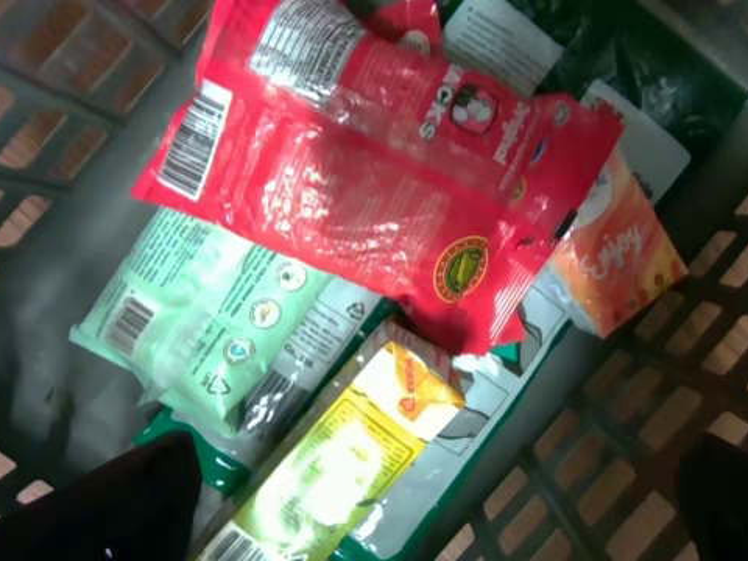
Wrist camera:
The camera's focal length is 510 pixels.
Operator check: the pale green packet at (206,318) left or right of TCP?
Left.
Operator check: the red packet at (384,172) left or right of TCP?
Left.
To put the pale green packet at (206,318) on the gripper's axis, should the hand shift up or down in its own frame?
Down.
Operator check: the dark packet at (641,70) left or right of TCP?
Right.
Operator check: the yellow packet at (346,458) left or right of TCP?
Left.
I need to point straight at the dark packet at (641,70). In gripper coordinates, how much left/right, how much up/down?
Right 97 millimetres, up 57 millimetres.
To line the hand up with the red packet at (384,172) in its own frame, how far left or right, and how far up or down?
Left 18 millimetres, up 27 millimetres.
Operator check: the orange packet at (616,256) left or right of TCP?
Right.
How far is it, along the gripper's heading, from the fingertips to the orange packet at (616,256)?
125 millimetres.
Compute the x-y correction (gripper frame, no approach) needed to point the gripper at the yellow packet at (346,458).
Left 31 millimetres, down 67 millimetres.
